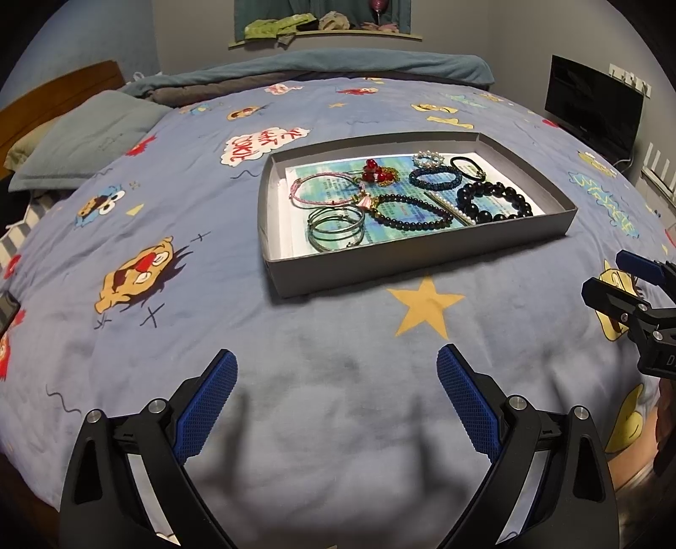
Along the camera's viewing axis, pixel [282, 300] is 175 mm out.
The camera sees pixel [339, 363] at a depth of 148 mm.
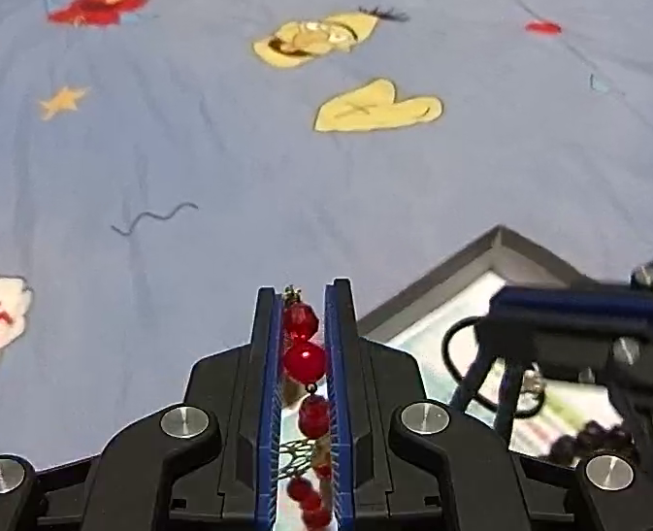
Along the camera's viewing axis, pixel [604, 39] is 509 mm out.
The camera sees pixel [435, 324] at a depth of 302 mm.
